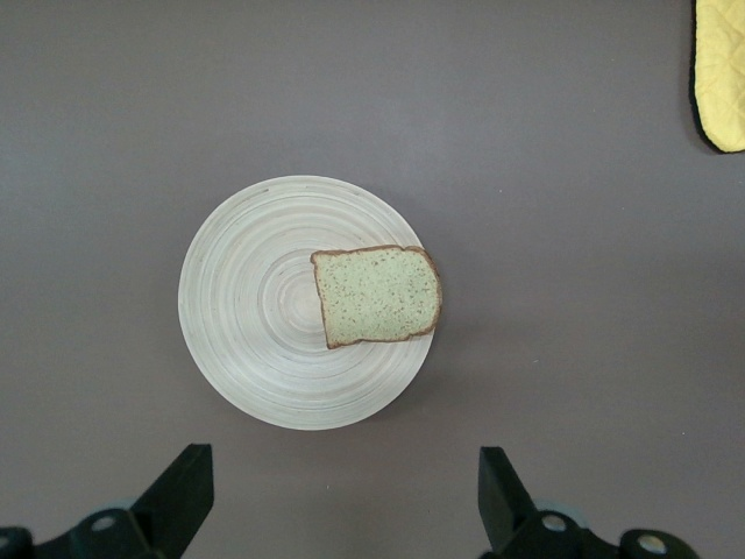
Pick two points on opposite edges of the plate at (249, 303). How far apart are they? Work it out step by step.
True span ≈ 29.6 cm
Edge pixels: (287, 178), (319, 428)
Apparent span = √((319 − 287)² + (428 − 178)²) = 252 px
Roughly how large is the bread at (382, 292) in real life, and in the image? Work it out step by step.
True span ≈ 14.1 cm
Edge pixels: (320, 300), (440, 286)
Apparent span = √((440 − 320)² + (300 − 286)²) = 121 px
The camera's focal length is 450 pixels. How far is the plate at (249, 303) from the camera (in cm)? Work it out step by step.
Depth = focal length × true span / apparent span = 450 × 29.6 / 252 = 52.9 cm
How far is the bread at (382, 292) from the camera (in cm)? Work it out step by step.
Depth = focal length × true span / apparent span = 450 × 14.1 / 121 = 52.4 cm
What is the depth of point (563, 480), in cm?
57.4
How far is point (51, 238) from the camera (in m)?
0.555
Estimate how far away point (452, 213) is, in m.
0.537
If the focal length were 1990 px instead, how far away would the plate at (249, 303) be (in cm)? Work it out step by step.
Depth = focal length × true span / apparent span = 1990 × 29.6 / 252 = 233.7 cm
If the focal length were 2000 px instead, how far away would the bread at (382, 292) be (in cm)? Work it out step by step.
Depth = focal length × true span / apparent span = 2000 × 14.1 / 121 = 233.1 cm
